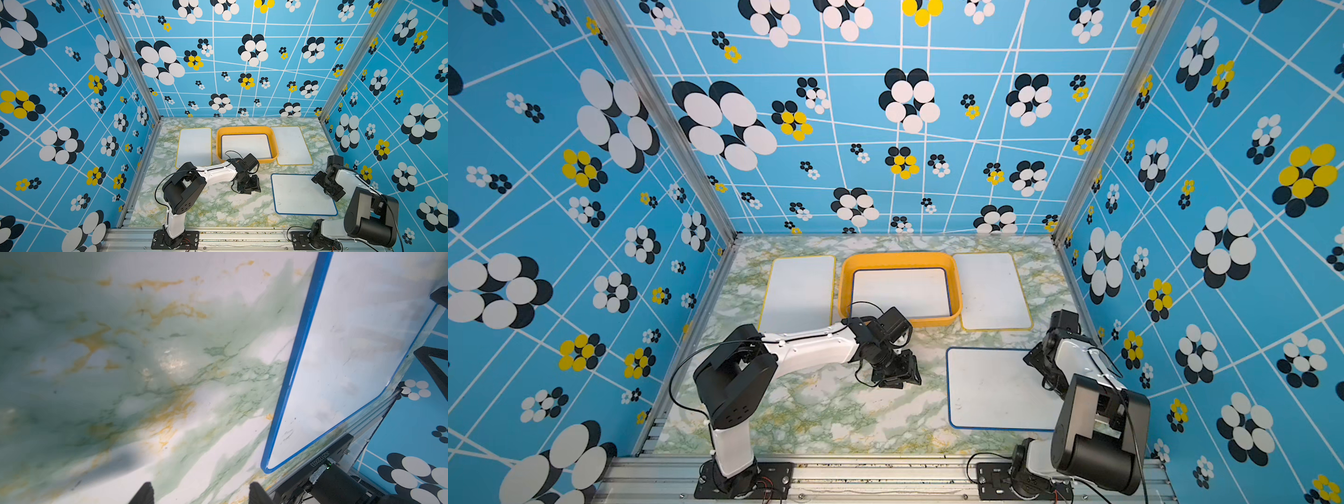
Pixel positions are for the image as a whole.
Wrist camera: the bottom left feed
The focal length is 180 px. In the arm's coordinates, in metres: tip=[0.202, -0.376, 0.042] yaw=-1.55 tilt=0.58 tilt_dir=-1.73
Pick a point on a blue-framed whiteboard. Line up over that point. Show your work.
Blue-framed whiteboard: at (348, 353)
Spot straight below the gripper: (175, 456)
Offset right in the picture ≈ 0.183 m
Offset up in the picture ≈ 0.024 m
Picture right, in the arm's axes = (cos(yaw), sin(yaw)) = (cos(-1.55), sin(-1.55)) = (0.021, -1.000)
Picture up, in the arm's axes = (-sin(yaw), cos(yaw)) = (1.000, 0.021)
Move = offset right × picture right + offset up × picture up = 0.183 × (0.021, -1.000) + 0.024 × (1.000, 0.021) = (0.028, -0.182) m
Goal = tip + move = (0.202, -0.376) + (0.028, -0.182) = (0.230, -0.558) m
Length of the move = √(0.028² + (-0.182)²) = 0.184 m
Lined up already (within 0.02 m)? 0.184 ≥ 0.02, so no
